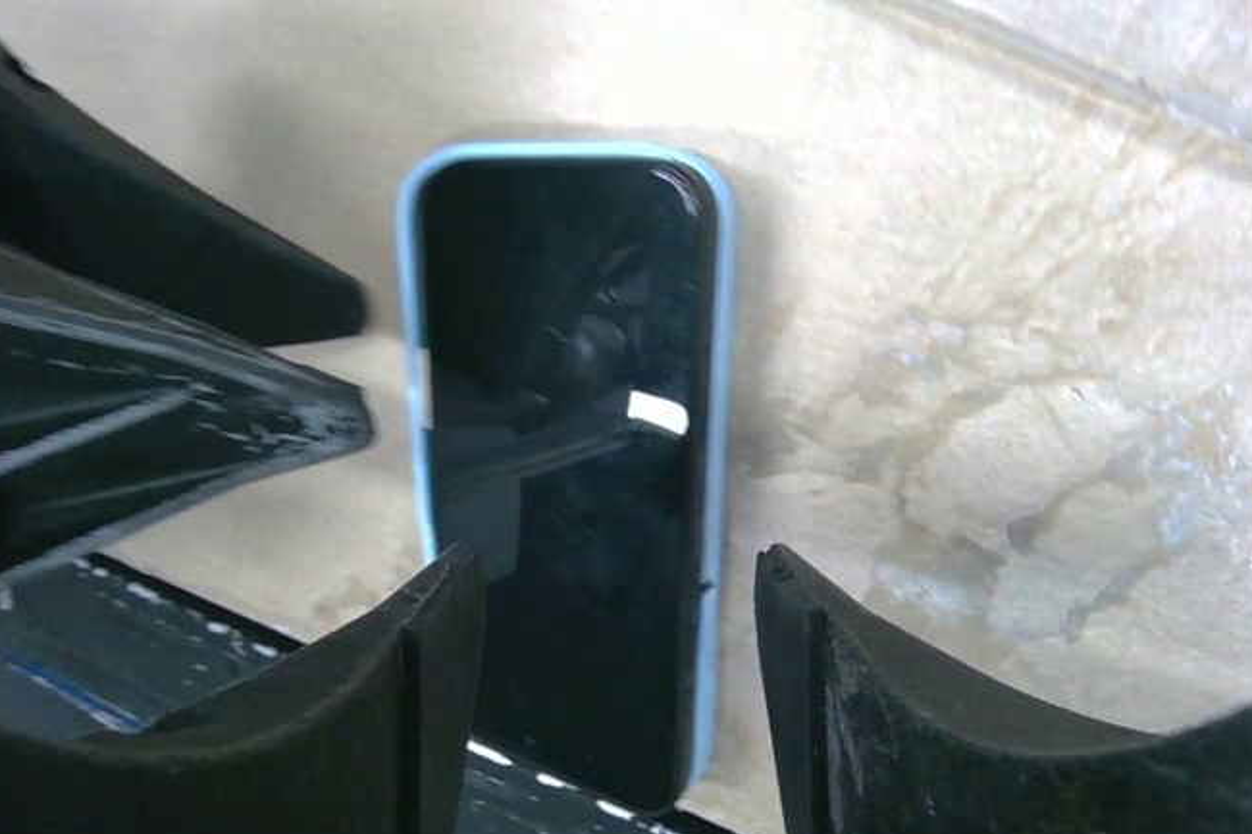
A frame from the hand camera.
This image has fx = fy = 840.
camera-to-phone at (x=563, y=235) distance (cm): 16.7
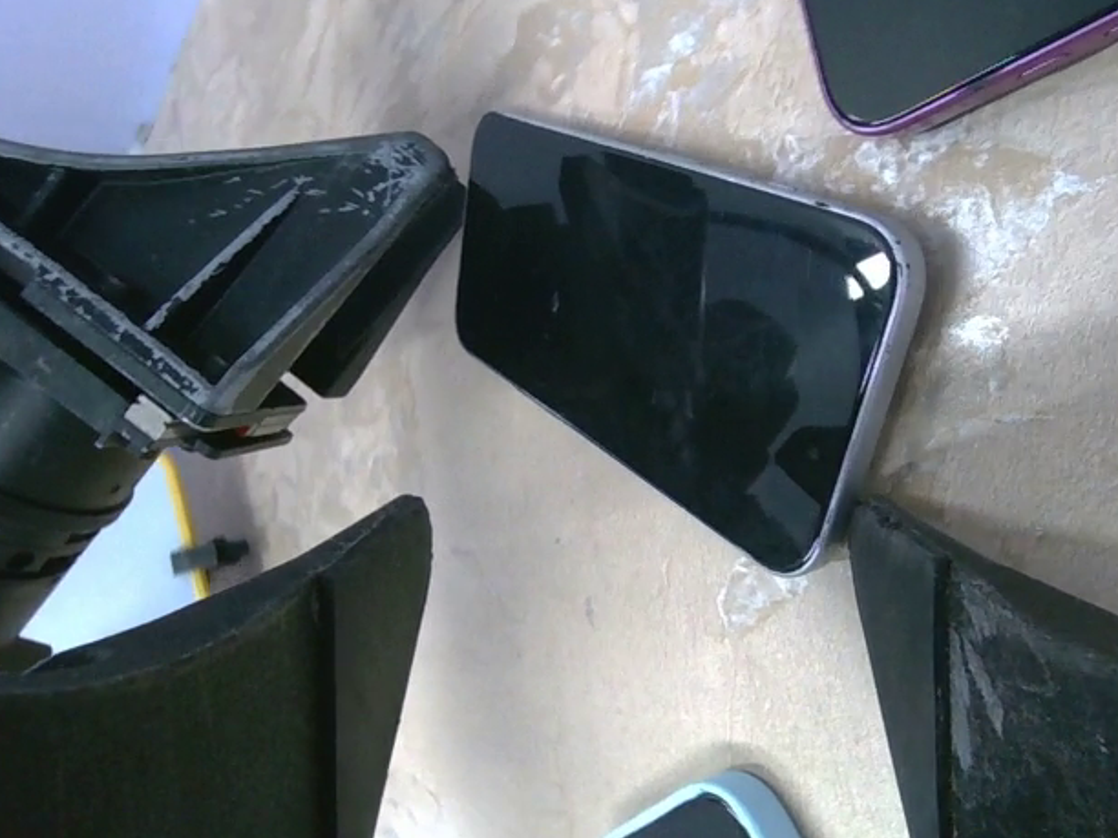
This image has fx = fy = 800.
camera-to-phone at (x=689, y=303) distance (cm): 16.3
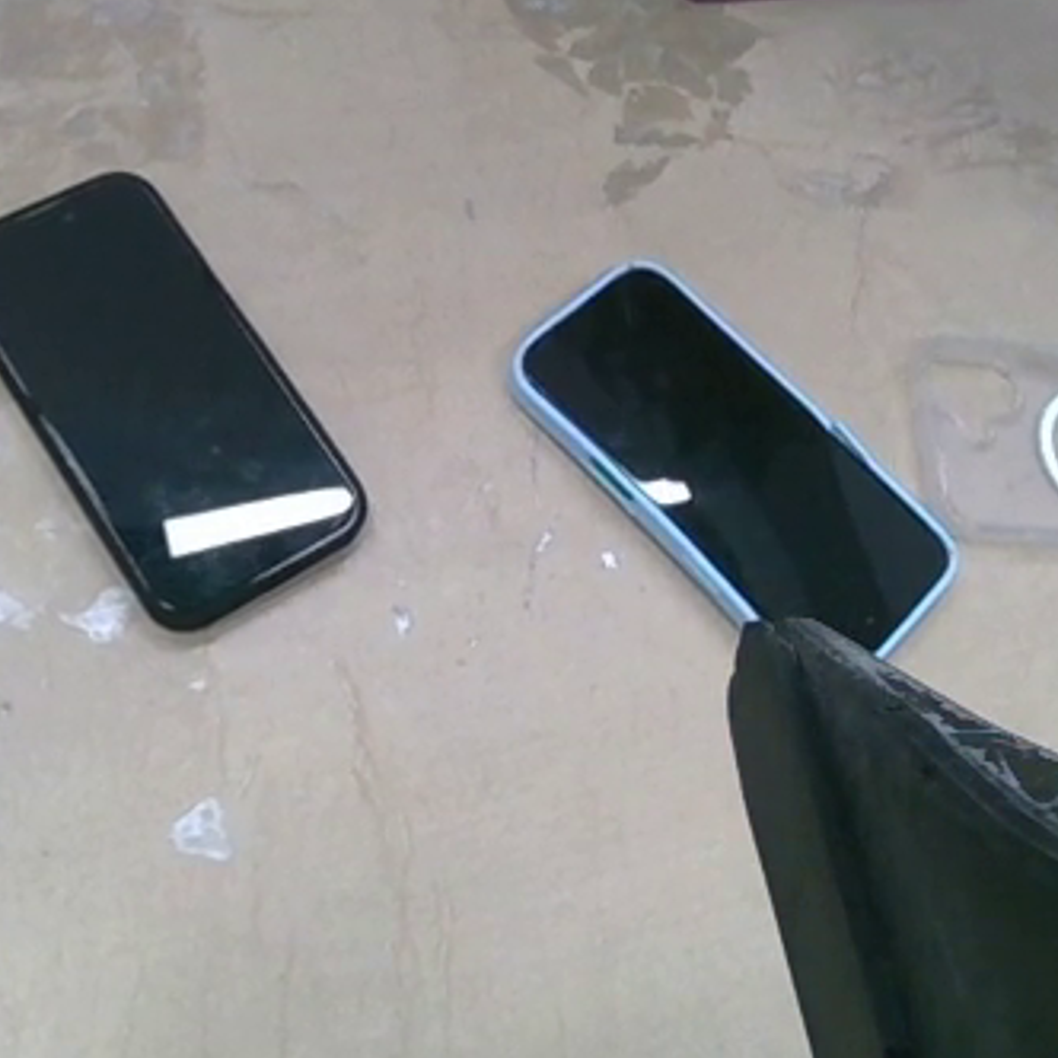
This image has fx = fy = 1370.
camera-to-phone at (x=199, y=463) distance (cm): 41.9
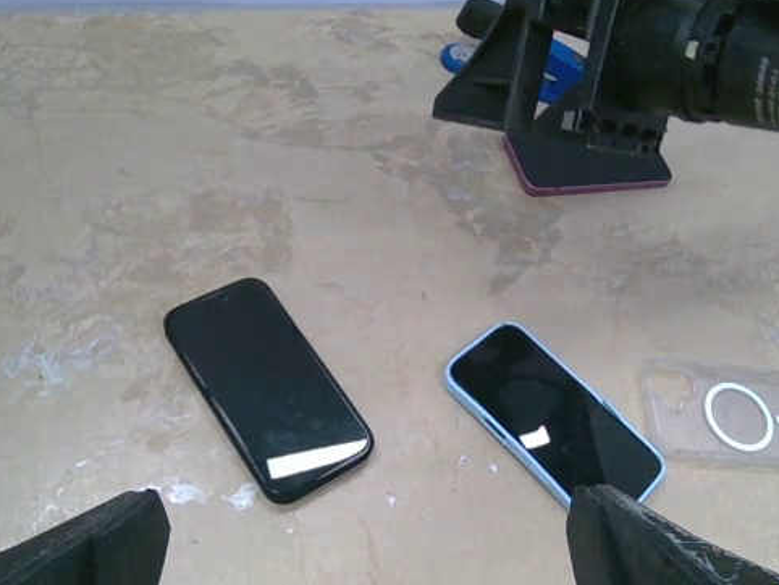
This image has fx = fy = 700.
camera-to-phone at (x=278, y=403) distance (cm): 43.2
